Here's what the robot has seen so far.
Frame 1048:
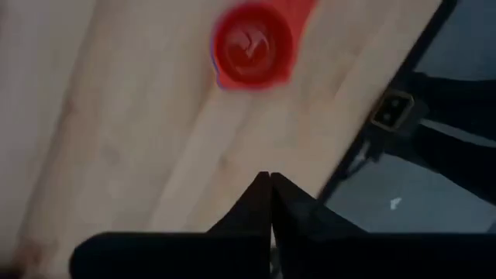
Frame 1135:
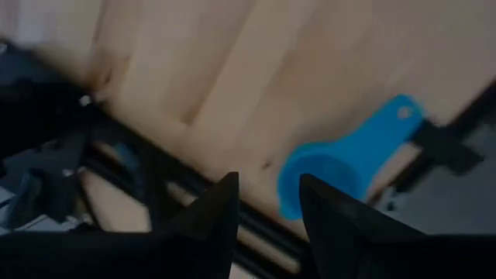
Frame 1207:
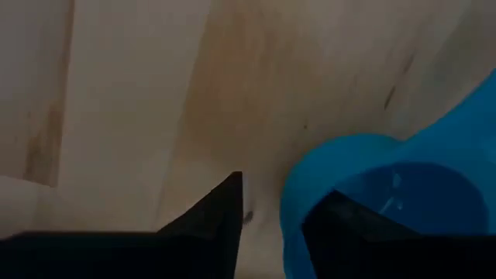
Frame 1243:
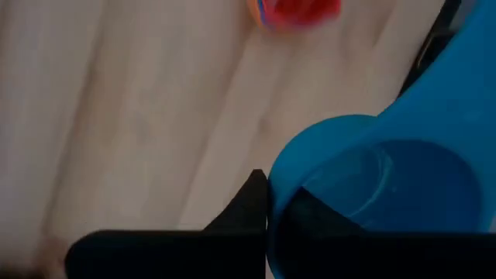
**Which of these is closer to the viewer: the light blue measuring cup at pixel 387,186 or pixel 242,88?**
light blue measuring cup at pixel 387,186

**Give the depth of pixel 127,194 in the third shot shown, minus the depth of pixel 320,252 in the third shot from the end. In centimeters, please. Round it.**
4

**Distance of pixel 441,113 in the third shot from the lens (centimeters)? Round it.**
12

